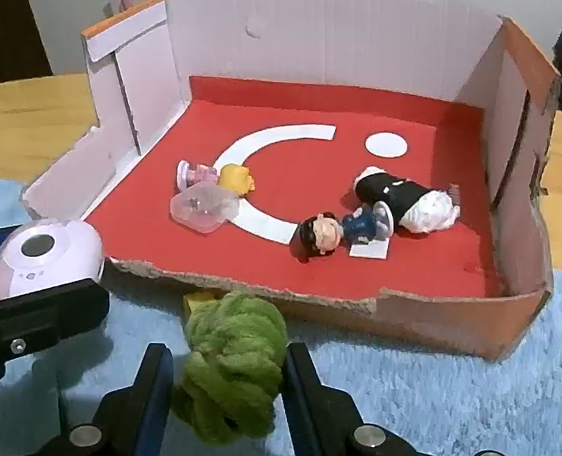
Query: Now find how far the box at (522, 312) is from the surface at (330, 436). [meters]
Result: Measured in 3D, the distance from the surface at (330, 436) to the box at (522, 312) is 0.110 m.
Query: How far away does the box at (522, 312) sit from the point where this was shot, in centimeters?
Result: The camera sees the box at (522, 312) at a depth of 14.5 cm.
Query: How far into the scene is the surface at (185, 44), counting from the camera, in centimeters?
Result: The estimated depth of the surface at (185, 44) from the camera is 33.0 cm.
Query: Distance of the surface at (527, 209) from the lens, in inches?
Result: The range from the camera to the surface at (527, 209) is 7.3 in.
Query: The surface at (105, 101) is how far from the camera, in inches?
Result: Looking through the camera, the surface at (105, 101) is about 10.6 in away.
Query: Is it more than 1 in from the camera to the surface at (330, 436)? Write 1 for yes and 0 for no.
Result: 1
